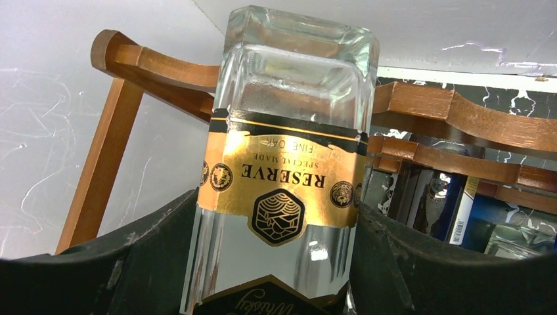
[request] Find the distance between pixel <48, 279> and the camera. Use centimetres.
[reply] About 4.9 cm.
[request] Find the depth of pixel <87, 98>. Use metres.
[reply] Roughly 0.274 m.
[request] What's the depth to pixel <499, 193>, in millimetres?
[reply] 306 mm or so.
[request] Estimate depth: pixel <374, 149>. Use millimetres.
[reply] Around 244 mm.
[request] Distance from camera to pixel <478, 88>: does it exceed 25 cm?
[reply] yes
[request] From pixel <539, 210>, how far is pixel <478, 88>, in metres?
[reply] approx 0.157 m
